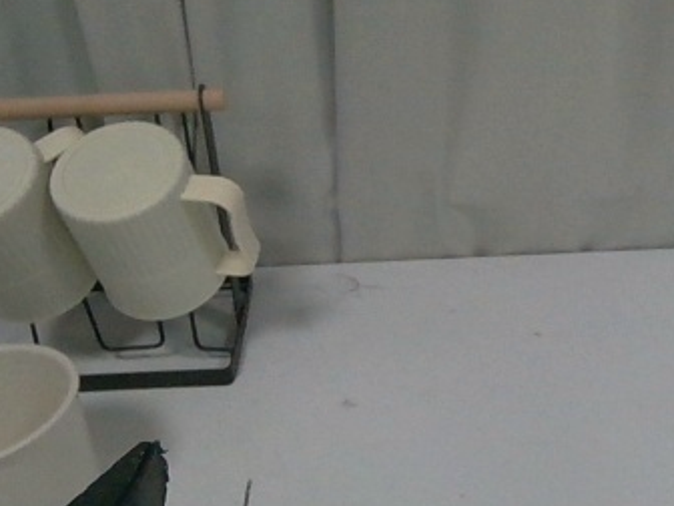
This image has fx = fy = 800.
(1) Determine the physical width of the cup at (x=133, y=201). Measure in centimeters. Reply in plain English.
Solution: Just about 8.7cm.
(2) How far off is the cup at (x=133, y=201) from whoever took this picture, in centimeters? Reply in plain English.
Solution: Estimated at 42.7cm.
